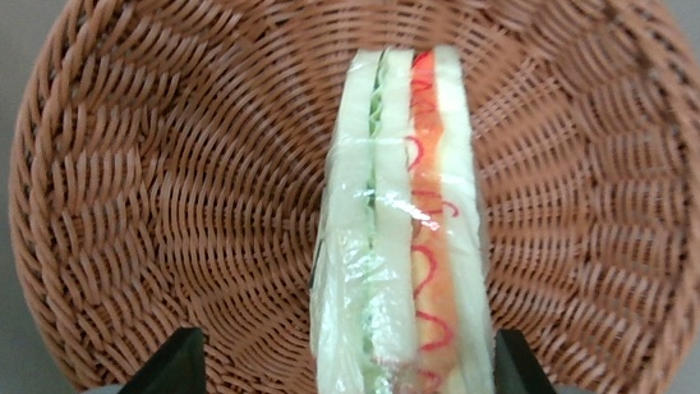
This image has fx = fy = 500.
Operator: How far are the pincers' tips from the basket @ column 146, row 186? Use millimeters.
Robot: 143 millimeters in a straight line.
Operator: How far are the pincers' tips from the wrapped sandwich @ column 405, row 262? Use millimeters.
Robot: 33 millimeters in a straight line.
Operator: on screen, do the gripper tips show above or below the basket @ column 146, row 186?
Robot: The gripper tips appear below the basket @ column 146, row 186 in the 2D image.
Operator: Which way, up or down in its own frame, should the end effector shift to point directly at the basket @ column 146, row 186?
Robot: You'd move up.
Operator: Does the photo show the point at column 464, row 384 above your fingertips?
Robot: No.
